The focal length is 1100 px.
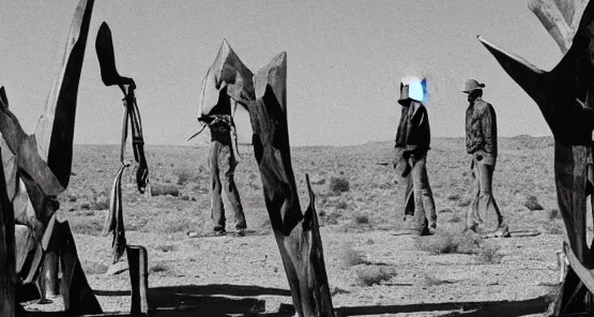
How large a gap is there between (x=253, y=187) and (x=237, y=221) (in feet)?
71.0

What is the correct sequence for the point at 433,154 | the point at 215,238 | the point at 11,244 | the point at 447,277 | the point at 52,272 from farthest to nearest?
the point at 433,154 > the point at 215,238 > the point at 447,277 > the point at 52,272 > the point at 11,244

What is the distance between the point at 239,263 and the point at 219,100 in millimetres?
2627

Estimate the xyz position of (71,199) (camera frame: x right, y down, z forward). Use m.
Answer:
(-6.19, 1.14, 30.86)

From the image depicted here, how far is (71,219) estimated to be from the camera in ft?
79.7

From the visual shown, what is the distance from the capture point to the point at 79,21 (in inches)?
365

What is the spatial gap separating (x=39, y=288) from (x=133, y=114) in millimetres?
2009

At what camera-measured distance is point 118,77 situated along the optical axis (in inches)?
444

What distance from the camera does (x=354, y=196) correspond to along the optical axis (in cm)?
3082

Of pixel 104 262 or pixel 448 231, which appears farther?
pixel 448 231

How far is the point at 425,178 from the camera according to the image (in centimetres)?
1705

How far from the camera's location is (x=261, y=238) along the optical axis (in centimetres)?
1697

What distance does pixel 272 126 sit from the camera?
8.28m

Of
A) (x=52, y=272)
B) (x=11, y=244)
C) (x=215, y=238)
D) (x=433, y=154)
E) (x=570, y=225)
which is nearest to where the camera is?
(x=11, y=244)

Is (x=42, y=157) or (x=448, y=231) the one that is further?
(x=448, y=231)

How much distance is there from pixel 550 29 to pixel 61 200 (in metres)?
21.1

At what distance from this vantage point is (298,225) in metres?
8.32

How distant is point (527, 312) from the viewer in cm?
1017

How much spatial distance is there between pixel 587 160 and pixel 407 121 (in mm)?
8574

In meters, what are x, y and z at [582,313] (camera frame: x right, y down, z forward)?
(2.47, 1.34, 9.37)

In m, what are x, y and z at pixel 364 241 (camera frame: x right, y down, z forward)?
(1.06, 1.30, 17.21)

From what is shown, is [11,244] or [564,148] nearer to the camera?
[11,244]

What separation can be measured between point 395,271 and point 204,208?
13.3 metres
